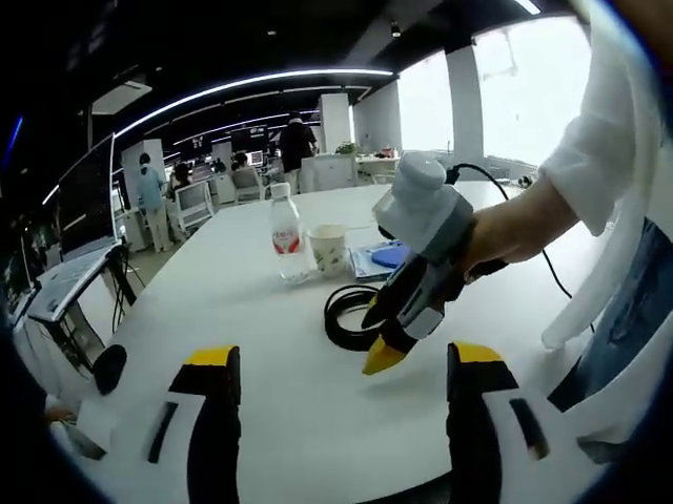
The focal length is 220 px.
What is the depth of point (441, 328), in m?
0.27
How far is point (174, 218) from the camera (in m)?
2.36
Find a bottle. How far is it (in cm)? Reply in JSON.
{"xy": [286, 225], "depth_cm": 34.6}
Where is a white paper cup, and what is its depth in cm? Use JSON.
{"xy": [332, 263], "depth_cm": 38.8}
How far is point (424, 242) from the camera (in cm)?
16.6
